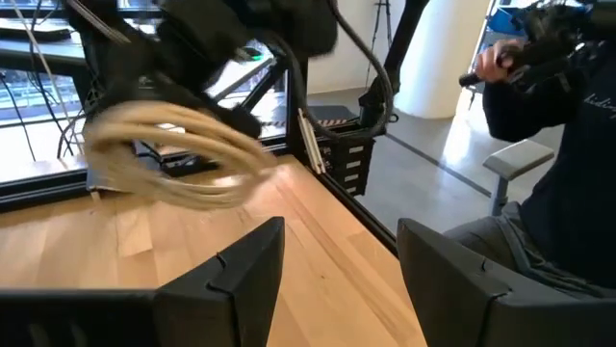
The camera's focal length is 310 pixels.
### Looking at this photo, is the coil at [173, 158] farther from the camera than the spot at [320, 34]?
Yes

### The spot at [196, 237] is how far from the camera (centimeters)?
49.8 cm

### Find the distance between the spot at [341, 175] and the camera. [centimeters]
86.2 cm

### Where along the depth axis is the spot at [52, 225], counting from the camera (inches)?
19.7 in

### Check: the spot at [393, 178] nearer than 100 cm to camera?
No

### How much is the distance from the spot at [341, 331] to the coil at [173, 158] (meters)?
0.489 m

